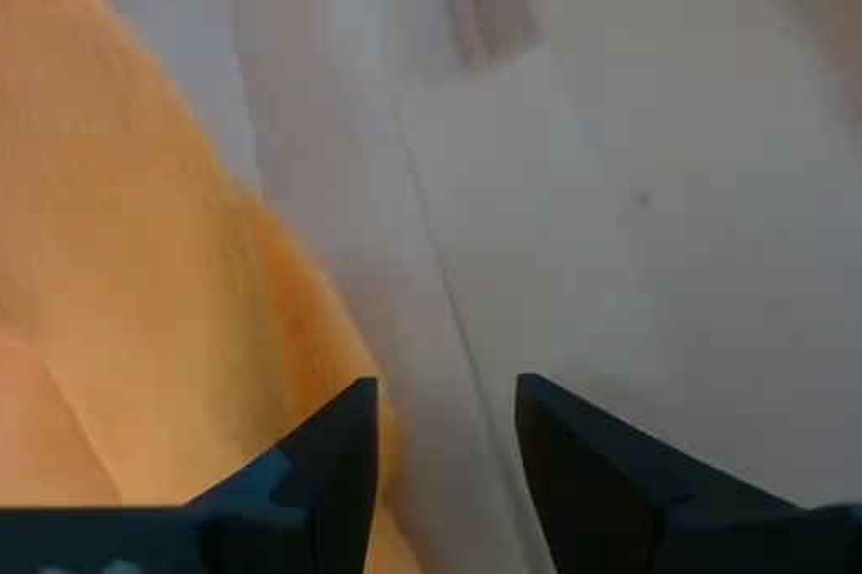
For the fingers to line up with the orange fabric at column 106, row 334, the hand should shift 9 cm left.
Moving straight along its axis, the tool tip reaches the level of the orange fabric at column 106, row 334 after 4 cm.
